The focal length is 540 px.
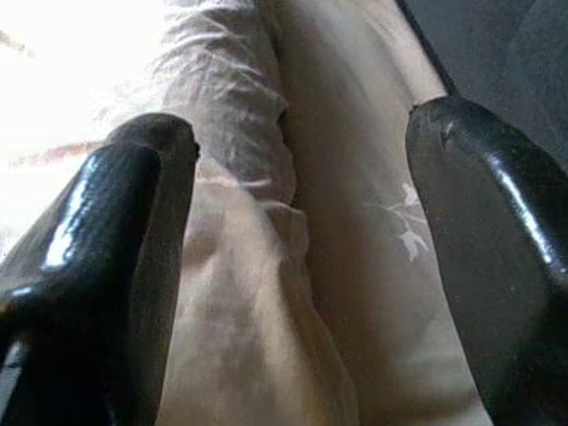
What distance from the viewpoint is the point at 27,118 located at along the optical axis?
1.181ft

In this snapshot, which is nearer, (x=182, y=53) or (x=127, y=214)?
(x=127, y=214)

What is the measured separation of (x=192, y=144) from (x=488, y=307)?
0.06m

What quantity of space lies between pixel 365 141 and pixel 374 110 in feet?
0.16

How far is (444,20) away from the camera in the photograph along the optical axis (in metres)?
0.44

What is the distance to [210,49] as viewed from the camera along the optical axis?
378 mm

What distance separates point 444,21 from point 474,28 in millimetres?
76

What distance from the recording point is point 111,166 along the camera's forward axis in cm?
6.9

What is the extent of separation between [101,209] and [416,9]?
534 mm

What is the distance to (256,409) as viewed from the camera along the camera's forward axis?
0.692 ft

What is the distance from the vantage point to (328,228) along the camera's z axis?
0.41 m

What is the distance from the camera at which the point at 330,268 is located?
384mm

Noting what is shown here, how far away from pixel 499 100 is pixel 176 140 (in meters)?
0.33

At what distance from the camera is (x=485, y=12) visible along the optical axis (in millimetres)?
345

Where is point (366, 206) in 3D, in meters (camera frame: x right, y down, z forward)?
(0.065, -0.006, 0.421)

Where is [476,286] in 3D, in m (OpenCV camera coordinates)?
(0.027, 0.010, 0.075)

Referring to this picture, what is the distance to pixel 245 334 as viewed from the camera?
221 millimetres

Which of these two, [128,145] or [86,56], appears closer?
[128,145]

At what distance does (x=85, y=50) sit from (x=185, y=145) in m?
0.36

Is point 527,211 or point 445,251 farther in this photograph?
point 445,251

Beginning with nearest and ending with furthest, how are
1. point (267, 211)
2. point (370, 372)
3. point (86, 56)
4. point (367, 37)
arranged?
point (267, 211) < point (370, 372) < point (86, 56) < point (367, 37)

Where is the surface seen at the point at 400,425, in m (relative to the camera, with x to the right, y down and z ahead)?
(0.069, 0.125, 0.316)

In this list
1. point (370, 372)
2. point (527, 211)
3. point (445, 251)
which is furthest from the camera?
point (370, 372)
